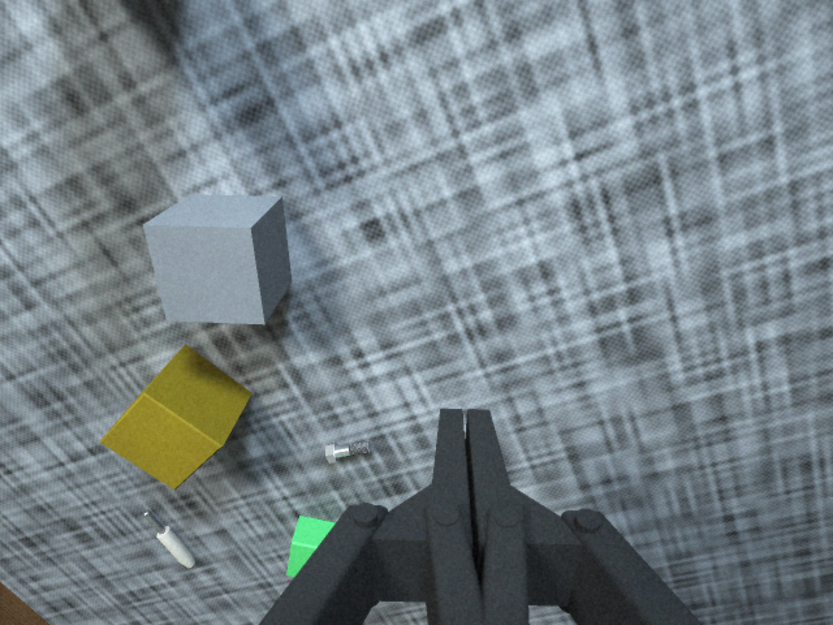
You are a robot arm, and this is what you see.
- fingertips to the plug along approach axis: 11 cm
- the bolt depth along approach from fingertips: 10 cm
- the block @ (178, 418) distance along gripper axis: 7 cm
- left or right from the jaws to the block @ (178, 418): Left
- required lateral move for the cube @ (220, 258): Left
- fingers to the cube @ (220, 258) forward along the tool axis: 7 cm
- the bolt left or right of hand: Left
